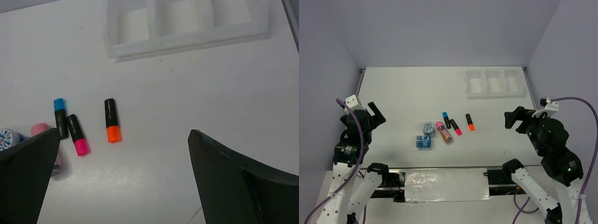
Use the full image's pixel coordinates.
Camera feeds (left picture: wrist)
Q1. How much left-right adjustment before the fingers are lined up with the white three-compartment tray at (187, 39) (centimetres)?
A1. right by 13.2 cm

Q2. Distance, please: fingertips to the pink-capped highlighter at (77, 135). Measure in centimetres.
A2. about 38.8 cm

Q3. What is the forward (approach-axis) distance from the jaw tips to the orange-capped highlighter at (110, 120) (centimetres)?
A3. about 22.0 cm

Q4. State whether the blue-and-white round roll at (3, 139) appears left or right of the gripper.
A4. left

Q5. From this vantage point, how far off is the blue-and-white round roll at (3, 139) (centimetres)?
A5. about 49.8 cm

